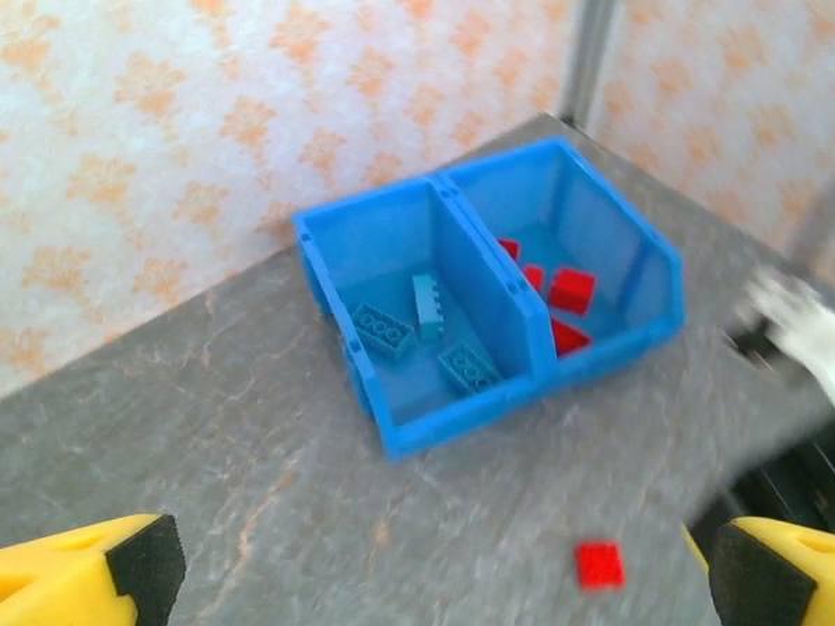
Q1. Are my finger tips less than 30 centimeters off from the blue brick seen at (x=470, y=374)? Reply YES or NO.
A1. NO

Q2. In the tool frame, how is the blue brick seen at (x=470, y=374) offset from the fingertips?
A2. right by 2.1 centimeters / down by 19.0 centimeters / forward by 39.2 centimeters

